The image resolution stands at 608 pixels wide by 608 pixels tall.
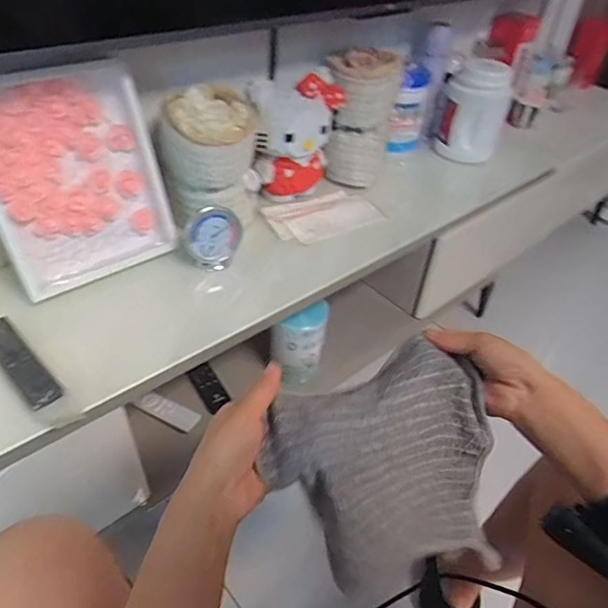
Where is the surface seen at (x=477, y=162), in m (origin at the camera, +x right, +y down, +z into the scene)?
(0.395, -0.323, 1.157)

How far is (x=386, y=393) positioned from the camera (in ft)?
1.379

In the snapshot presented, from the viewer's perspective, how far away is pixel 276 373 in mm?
414

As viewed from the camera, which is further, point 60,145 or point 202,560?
point 60,145

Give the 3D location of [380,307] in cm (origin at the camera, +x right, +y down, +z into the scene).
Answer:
(16.0, 0.8, 106.8)

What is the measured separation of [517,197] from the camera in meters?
1.069

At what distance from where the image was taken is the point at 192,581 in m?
0.307

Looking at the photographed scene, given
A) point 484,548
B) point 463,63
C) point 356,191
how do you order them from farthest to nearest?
1. point 463,63
2. point 356,191
3. point 484,548

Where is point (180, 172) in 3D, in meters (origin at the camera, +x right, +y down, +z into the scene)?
(-0.185, -0.197, 0.763)

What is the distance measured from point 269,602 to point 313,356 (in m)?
0.413

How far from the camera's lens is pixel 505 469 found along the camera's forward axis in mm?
1053

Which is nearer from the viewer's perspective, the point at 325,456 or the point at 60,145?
the point at 325,456

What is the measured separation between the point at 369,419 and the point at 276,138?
58.7cm

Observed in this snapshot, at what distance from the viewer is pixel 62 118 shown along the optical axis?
659 mm

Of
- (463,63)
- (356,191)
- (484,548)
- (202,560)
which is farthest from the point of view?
(463,63)

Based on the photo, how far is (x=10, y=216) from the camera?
655mm

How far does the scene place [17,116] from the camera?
0.632m

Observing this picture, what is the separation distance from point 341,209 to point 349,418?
24.09 inches

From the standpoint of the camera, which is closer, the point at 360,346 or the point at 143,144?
the point at 143,144

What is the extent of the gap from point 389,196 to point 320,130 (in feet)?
1.219

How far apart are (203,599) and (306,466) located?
0.355 feet

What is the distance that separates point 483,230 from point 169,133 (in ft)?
2.315

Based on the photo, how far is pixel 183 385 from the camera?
918 mm
